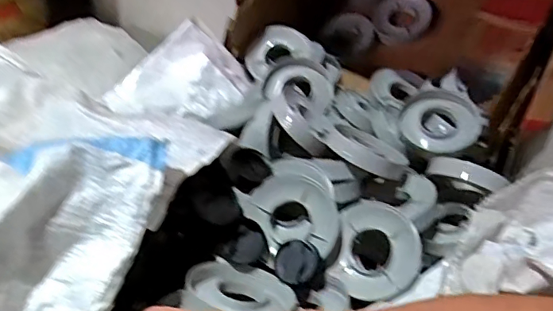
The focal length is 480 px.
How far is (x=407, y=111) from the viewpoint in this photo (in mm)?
1039

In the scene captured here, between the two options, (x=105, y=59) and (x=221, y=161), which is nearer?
(x=221, y=161)

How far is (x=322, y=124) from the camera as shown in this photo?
1.025 meters

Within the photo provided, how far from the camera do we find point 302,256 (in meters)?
0.750

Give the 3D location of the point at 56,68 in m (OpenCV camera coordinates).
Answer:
(-0.562, -0.222, 1.263)

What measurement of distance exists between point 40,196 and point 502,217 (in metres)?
0.677

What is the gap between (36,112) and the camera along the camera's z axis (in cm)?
88.8

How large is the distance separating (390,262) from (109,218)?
43.8 centimetres

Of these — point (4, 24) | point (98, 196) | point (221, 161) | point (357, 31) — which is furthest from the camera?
point (4, 24)

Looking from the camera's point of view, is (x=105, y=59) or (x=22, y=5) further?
(x=22, y=5)

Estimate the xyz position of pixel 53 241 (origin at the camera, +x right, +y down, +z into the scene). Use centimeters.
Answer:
(-27.9, 10.8, 61.0)

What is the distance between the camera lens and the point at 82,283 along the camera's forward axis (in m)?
0.594

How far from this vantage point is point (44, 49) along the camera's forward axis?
1.361 metres

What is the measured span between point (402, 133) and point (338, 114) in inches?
6.48

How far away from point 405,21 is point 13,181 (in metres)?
1.180

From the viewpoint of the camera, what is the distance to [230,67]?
132.1cm

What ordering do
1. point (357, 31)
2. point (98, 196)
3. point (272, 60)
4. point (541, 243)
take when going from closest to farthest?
point (98, 196)
point (541, 243)
point (272, 60)
point (357, 31)

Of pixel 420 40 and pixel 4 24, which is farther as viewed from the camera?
pixel 4 24

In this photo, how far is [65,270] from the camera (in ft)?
1.985

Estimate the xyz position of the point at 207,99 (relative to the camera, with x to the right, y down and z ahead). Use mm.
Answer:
(-182, -149, 1300)

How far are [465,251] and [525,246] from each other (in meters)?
0.141

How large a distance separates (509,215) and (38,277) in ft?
2.360

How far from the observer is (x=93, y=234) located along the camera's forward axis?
626mm
